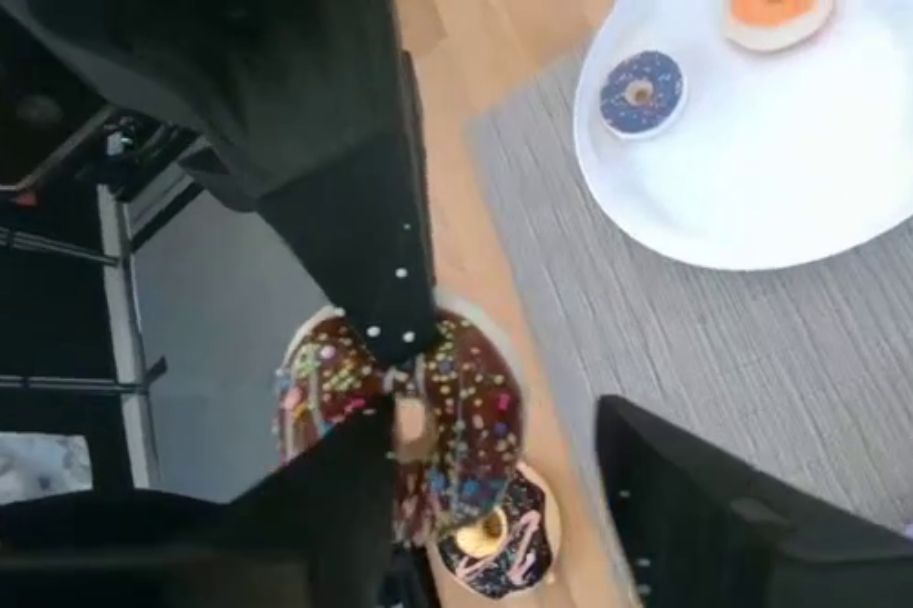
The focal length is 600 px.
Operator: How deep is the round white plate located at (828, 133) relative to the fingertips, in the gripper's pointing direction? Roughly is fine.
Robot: It's 0.21 meters.
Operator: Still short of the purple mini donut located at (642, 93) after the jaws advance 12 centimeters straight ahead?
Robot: yes
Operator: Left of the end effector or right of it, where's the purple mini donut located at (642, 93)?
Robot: Going by the photo, right.
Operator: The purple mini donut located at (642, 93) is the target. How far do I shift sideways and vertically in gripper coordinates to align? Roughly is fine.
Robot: Move the gripper 0.10 meters right and 0.06 meters up.
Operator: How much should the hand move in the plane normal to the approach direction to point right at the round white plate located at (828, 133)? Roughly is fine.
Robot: It's 0.18 meters right and 0.04 meters up.
